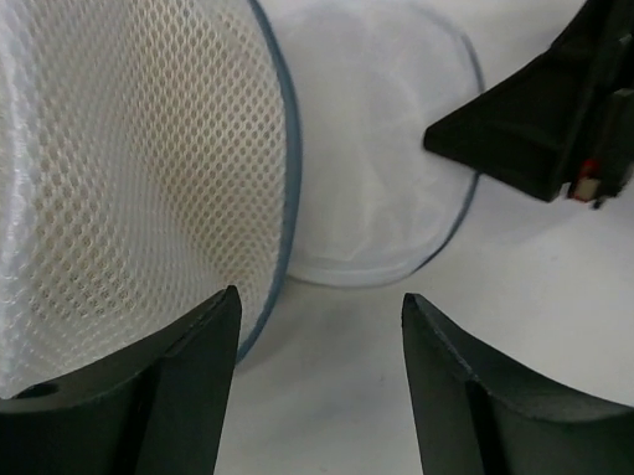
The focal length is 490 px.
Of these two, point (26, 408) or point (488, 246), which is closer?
point (26, 408)

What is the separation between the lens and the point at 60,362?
13.7 centimetres

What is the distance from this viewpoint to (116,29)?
14.7 cm

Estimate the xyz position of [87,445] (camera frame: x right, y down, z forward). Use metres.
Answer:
(-0.030, 0.028, 0.065)

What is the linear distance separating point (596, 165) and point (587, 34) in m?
0.05

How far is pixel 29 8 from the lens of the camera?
12.3cm

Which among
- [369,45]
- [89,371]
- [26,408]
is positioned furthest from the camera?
[369,45]

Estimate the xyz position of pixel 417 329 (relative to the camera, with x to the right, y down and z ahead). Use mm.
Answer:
(27, 24, 127)

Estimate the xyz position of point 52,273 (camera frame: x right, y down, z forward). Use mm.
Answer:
(-67, 9, 126)

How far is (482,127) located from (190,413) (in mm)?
192

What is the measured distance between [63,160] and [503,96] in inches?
7.35

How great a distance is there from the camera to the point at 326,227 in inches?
10.89

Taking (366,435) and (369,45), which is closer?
(366,435)

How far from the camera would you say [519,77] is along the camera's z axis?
216 millimetres

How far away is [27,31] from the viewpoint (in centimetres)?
12.2

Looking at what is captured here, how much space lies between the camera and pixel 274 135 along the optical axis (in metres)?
0.18

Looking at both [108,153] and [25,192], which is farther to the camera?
[108,153]

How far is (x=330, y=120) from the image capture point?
28.4 centimetres

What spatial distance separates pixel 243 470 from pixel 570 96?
239 mm

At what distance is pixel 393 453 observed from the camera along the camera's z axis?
10.69 inches

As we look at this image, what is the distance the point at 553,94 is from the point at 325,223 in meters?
0.13

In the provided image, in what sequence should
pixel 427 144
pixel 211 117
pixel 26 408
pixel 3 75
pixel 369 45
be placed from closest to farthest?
pixel 26 408, pixel 3 75, pixel 211 117, pixel 427 144, pixel 369 45

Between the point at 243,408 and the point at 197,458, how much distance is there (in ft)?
0.48
